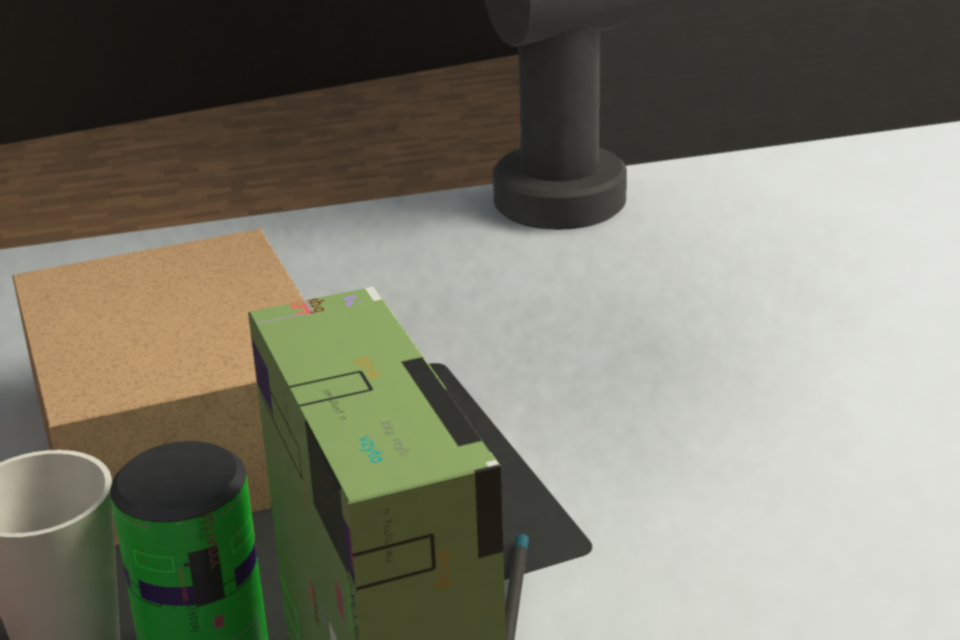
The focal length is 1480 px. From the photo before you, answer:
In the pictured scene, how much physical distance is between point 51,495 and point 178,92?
2.495 meters

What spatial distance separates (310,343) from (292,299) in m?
0.301

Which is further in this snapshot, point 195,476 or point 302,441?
point 195,476

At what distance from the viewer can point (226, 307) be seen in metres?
0.944

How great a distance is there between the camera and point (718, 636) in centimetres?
79.3

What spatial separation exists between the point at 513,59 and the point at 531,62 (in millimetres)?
2272

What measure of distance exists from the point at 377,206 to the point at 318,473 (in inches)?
28.23

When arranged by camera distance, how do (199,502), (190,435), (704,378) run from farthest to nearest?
1. (704,378)
2. (190,435)
3. (199,502)

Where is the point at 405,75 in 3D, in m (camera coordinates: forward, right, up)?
(3.366, -0.169, 0.554)

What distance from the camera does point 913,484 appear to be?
0.908 meters

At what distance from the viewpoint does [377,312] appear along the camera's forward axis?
26.66 inches

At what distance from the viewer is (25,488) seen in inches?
30.68

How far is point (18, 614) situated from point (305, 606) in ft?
0.519

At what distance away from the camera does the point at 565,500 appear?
35.64 inches

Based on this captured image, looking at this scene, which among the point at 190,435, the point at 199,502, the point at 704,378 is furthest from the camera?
the point at 704,378

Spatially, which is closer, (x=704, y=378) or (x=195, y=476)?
(x=195, y=476)

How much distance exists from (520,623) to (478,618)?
215 millimetres

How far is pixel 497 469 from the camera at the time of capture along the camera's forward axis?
568mm

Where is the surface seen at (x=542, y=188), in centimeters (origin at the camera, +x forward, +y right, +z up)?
(122.9, 5.2, 10.9)

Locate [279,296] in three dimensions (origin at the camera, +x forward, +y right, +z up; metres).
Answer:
(0.955, -0.129, 0.015)

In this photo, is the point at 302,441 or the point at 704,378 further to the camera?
the point at 704,378

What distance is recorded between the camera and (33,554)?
2.365 feet

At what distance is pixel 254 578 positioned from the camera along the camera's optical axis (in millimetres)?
751
